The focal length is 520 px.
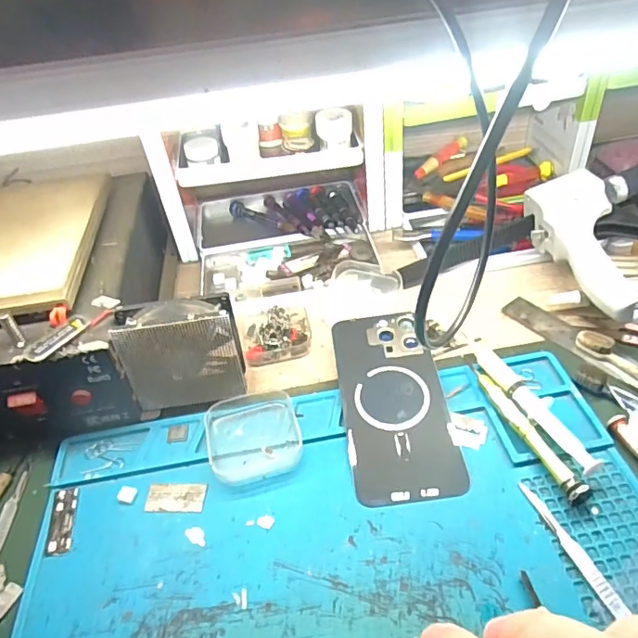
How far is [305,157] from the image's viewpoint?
511 millimetres

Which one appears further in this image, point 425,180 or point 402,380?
point 425,180

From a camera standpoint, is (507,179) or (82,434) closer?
(82,434)

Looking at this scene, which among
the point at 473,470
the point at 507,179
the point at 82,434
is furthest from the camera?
the point at 507,179

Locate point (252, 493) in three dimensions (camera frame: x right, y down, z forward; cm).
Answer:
(-4.3, 11.5, 33.9)

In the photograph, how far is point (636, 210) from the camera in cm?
53.1

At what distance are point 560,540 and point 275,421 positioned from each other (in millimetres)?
196

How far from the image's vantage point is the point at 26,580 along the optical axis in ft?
1.027

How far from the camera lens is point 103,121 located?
0.419 meters

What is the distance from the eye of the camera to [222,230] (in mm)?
595

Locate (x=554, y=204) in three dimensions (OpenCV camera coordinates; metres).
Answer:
(0.204, -0.099, 0.444)

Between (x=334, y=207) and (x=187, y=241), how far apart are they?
0.533 ft

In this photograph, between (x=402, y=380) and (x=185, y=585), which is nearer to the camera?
(x=185, y=585)

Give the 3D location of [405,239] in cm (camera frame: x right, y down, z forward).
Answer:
(8.7, -7.9, 51.4)

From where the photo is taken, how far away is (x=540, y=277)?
0.484 m

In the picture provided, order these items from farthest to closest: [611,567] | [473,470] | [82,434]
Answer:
[82,434] > [473,470] > [611,567]

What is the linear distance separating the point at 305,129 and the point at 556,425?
14.26 inches

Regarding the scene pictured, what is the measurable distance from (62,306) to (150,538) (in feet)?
0.533

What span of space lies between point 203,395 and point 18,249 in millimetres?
184

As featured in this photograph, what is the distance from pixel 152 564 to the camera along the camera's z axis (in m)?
0.312

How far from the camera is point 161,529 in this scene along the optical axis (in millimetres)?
328

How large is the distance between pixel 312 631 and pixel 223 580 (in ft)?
0.195

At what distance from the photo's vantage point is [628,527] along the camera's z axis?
0.990ft
